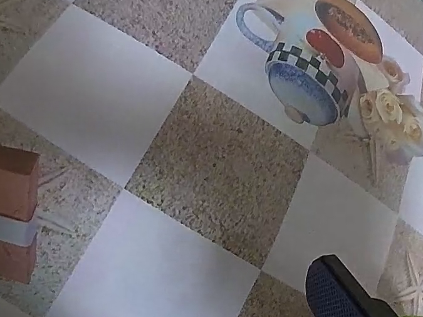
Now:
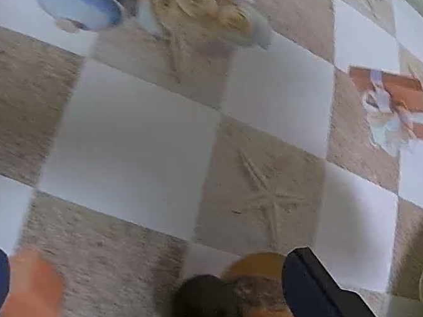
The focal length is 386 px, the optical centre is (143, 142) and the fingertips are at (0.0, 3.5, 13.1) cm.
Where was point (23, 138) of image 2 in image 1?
[256, 220]
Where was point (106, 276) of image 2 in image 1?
out of view
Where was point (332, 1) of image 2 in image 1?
out of view
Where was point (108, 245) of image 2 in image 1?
out of view
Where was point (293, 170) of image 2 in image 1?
out of view
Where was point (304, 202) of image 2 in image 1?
out of view
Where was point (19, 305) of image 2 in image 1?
out of view
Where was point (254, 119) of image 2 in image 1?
[417, 223]
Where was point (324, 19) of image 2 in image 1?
out of view
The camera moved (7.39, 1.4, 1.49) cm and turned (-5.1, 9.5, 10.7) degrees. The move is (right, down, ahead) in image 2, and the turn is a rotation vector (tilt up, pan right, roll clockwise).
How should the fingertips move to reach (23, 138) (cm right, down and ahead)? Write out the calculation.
In image 1: (256, 220)
Lens distortion: small
Without the rotation = (256, 220) rotated by (5.1, -9.5, -10.7) degrees = (197, 167)
Parallax in x = 197 - 23 = 174 px
Pixels from centre = 197 - 143 = 54 px
Depth = (focal length * move right - pixels from centre * move ahead) / parallax = (386 * 7.39 - 54 * 1.49) / 174 = (2852.54 - 80.46) / 174 = 2772.08 / 174 = 15.9 cm
Right of the camera ≈ -5.1 cm
Down from the camera ≈ -0.2 cm
Offset = (right, down, depth) - fingertips = (-5.1, -0.2, 15.9) - (0.0, 3.5, 13.1) = (-5.1, -3.7, 2.8) cm
Between the fingers? no
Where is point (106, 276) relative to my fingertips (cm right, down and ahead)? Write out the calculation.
In image 1: out of view, so can't triangulate
Estimated depth ≈ 14.5 cm
Right of the camera ≈ -1.5 cm
Down from the camera ≈ 5.3 cm
Offset = (right, down, depth) - fingertips = (-1.5, 5.3, 14.5) - (0.0, 3.5, 13.1) = (-1.5, 1.8, 1.4) cm
Between the fingers? no
